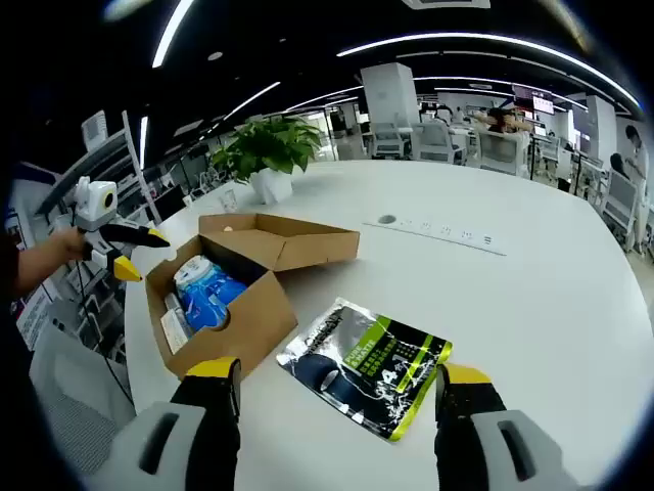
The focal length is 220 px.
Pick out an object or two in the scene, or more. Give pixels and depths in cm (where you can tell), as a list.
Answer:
- open brown cardboard shoe box [239, 293]
- glossy black-and-green soft pouch [366, 365]: 20.3 cm
- white table [531, 298]

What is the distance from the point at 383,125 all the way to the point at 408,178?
9.719 feet

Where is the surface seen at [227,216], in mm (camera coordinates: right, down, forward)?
(-250, -106, 437)

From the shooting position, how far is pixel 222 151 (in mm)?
595

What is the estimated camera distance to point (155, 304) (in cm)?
25.7

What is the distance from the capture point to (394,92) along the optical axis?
13.106 ft

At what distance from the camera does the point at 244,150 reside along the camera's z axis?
56.3cm

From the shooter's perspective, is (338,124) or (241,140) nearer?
(241,140)

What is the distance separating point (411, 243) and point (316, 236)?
190 mm

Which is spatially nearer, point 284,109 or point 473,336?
point 473,336

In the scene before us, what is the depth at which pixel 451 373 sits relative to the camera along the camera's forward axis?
0.271 feet

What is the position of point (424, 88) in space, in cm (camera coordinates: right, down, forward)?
(258.1, -516.5, 442.8)

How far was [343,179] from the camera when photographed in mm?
768

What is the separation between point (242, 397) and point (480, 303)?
0.31 m

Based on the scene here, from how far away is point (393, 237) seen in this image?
0.39 metres

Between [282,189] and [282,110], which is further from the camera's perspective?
[282,110]

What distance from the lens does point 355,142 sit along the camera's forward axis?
5.04 m

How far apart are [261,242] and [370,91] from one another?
5980mm
